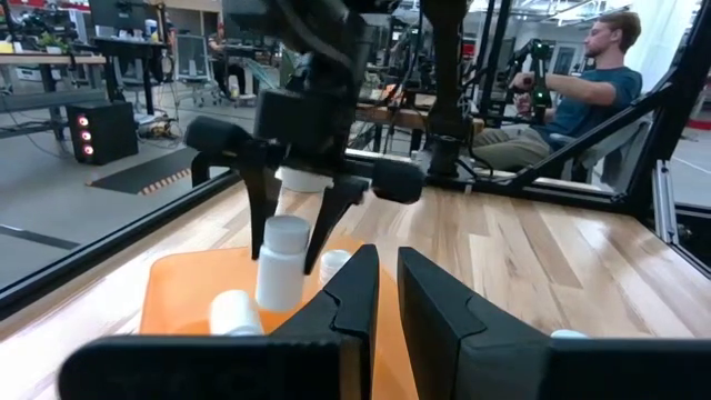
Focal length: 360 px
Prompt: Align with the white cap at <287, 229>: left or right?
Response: left

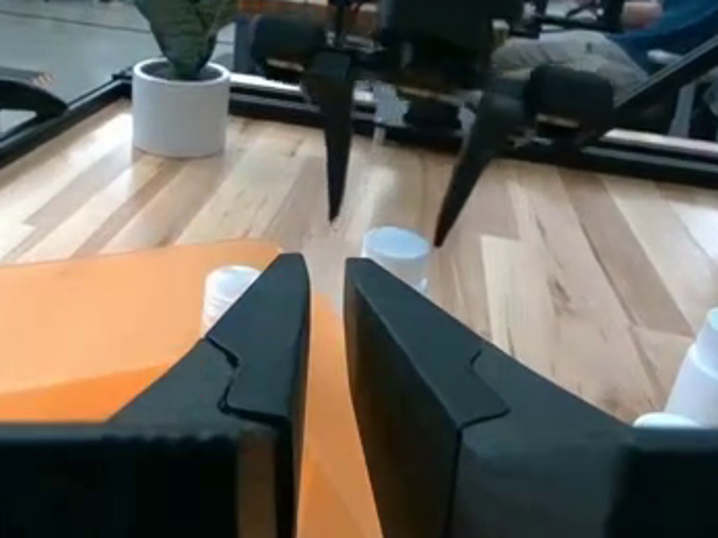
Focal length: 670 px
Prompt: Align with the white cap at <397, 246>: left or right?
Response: right

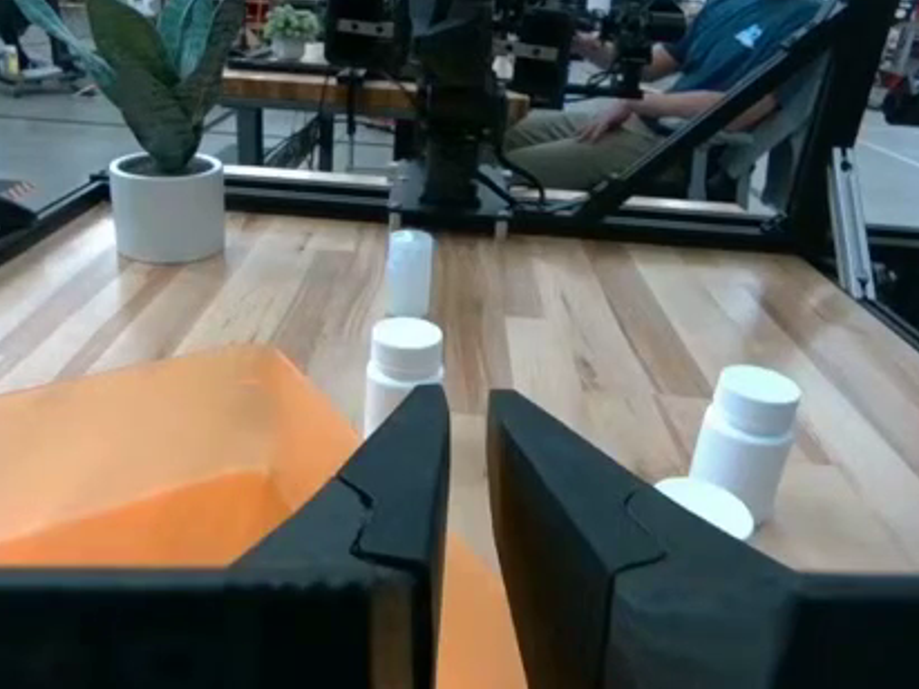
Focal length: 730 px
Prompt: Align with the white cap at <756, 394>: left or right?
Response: right

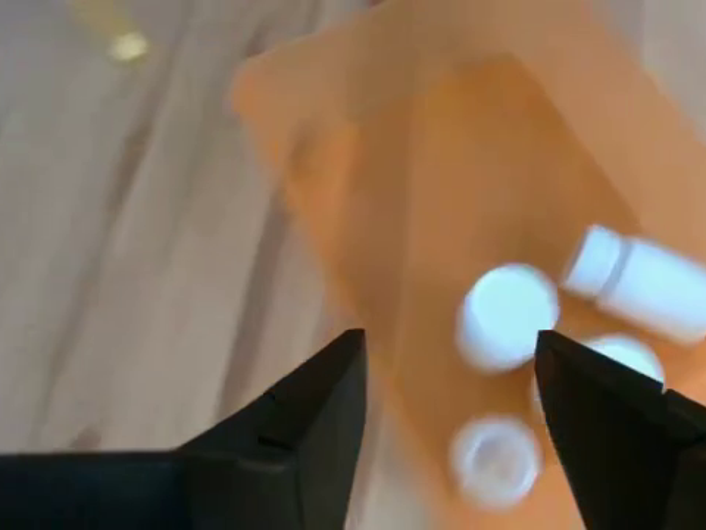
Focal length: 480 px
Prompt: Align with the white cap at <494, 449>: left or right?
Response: right

